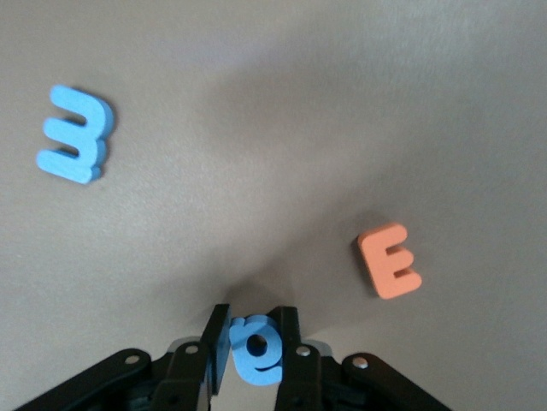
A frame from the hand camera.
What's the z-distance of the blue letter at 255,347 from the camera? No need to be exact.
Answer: 154 mm
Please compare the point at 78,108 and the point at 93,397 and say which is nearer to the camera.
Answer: The point at 93,397
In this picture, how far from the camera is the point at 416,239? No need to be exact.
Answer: 153 mm
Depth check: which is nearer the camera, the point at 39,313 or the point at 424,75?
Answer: The point at 424,75
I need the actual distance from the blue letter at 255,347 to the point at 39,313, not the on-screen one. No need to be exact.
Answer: 108 mm
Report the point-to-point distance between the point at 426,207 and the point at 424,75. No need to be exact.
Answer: 57 mm
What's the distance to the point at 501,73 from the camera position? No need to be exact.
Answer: 139 mm
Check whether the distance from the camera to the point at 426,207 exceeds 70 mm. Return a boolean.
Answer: True
